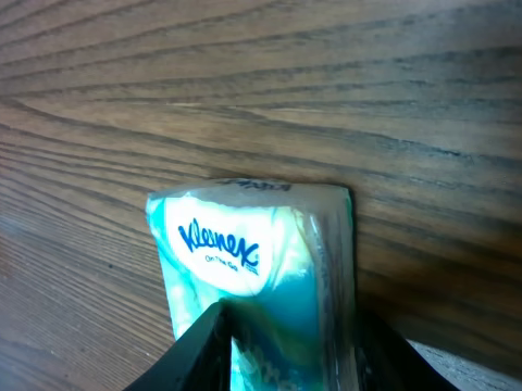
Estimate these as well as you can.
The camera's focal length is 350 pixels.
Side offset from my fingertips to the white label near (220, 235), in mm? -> Approximately 20 millimetres left.
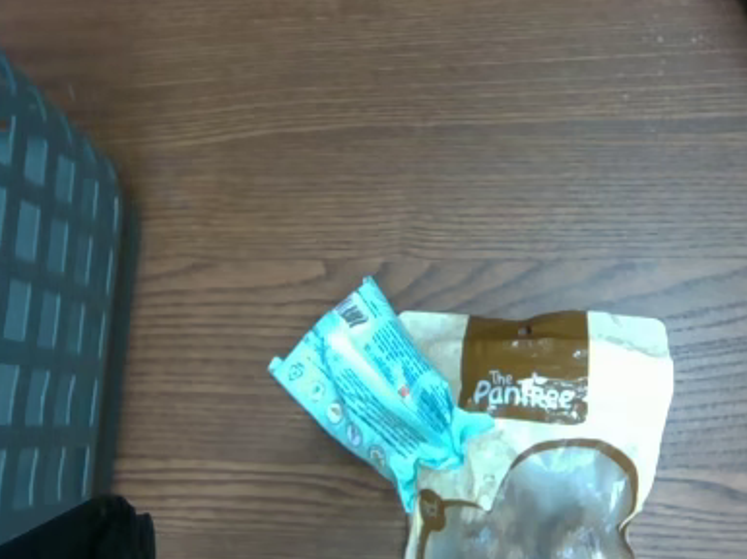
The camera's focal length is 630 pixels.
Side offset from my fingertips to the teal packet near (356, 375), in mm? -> Approximately 45 millimetres left.
